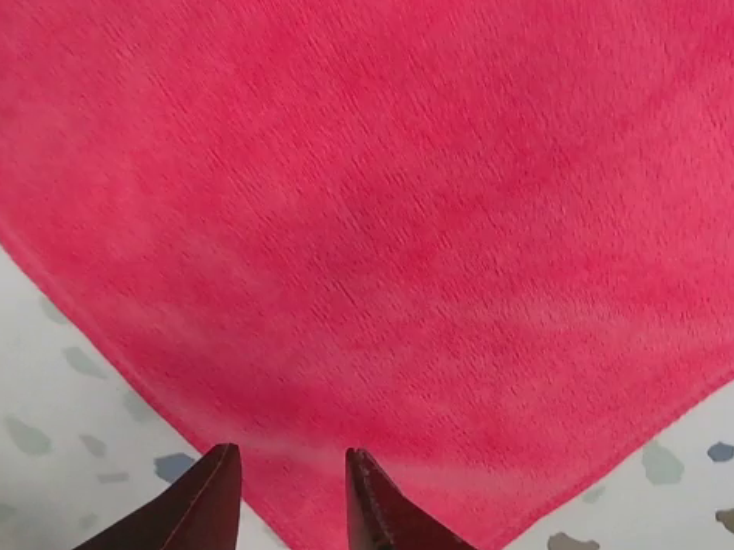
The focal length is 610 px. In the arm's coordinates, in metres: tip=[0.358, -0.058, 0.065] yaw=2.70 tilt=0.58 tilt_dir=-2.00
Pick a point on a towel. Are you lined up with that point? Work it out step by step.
Towel: pixel (460, 230)
Spot straight below the gripper: (298, 395)
Gap right in the image ≈ 0.049 m
Gap up in the image ≈ 0.053 m
Image right, in the arm's axes = (cos(yaw), sin(yaw)) = (cos(2.70), sin(2.70)) = (-0.904, 0.427)
Image up, in the arm's axes = (-sin(yaw), cos(yaw)) = (-0.427, -0.904)
Move = gap right * image right + gap up * image up = 0.049 * (-0.904, 0.427) + 0.053 * (-0.427, -0.904) = (-0.067, -0.027) m
New position = tip + move = (0.358, -0.058) + (-0.067, -0.027) = (0.291, -0.085) m
Distance to move = sqrt((-0.067)^2 + (-0.027)^2) = 0.072 m
Lined up (within 0.02 m)? 0.072 >= 0.02, so no
